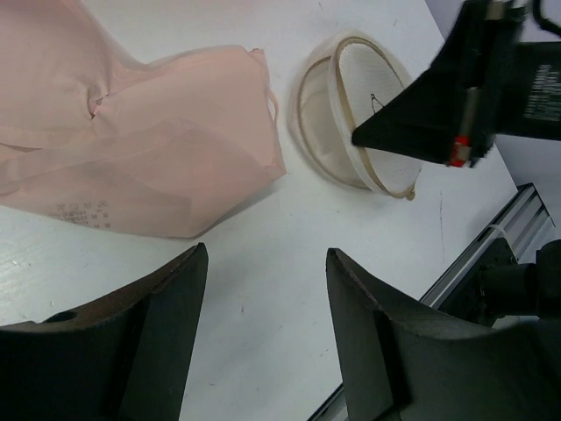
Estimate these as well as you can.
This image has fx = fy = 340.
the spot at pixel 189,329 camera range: 12.4 cm
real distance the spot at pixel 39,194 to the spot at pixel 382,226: 32.6 cm
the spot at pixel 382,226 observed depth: 39.3 cm
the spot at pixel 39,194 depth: 22.7 cm
